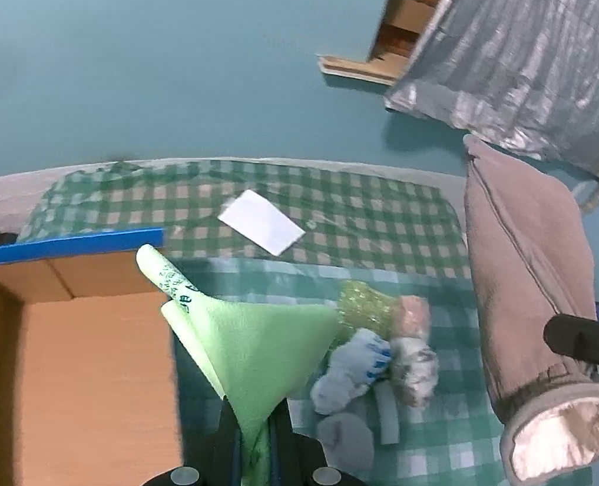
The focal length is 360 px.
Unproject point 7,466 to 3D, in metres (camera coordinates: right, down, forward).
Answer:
(-0.291, 0.211, 0.218)

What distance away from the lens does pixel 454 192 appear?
3.689 feet

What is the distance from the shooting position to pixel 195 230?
84.6cm

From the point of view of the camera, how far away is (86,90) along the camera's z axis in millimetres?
665

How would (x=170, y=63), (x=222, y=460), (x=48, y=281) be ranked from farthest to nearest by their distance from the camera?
(x=170, y=63), (x=48, y=281), (x=222, y=460)

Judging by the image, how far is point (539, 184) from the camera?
0.633 ft

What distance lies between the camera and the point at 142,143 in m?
0.832

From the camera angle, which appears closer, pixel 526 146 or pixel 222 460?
pixel 222 460

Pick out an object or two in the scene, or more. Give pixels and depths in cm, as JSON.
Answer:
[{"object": "white paper", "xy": [262, 222], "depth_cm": 86.8}, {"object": "cardboard box", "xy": [58, 386], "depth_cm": 28.6}, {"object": "green cloth", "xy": [258, 345], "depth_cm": 11.1}]

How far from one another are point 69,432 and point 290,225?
684 millimetres

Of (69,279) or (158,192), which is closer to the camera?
(69,279)

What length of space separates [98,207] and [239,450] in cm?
90.7

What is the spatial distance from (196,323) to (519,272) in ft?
0.505

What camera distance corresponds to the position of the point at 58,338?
31.7 centimetres

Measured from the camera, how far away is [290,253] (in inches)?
32.96

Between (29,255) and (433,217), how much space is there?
975 mm

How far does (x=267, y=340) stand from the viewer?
113 mm

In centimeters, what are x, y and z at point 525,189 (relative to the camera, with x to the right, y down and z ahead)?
(14.0, -4.0, 19.1)
